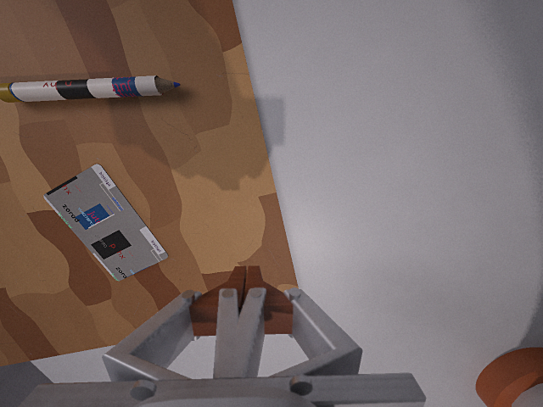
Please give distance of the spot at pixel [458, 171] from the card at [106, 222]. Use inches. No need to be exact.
approx 11 in
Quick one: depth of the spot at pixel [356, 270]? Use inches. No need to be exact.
The camera is 7 in from the spot at pixel [356, 270].
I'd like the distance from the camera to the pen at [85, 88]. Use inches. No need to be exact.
5 in or so.
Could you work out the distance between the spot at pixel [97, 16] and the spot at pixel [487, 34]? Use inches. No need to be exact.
Approximately 9 in.
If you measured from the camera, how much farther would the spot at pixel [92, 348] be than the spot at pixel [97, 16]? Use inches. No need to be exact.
The spot at pixel [92, 348] is 3 in farther back.
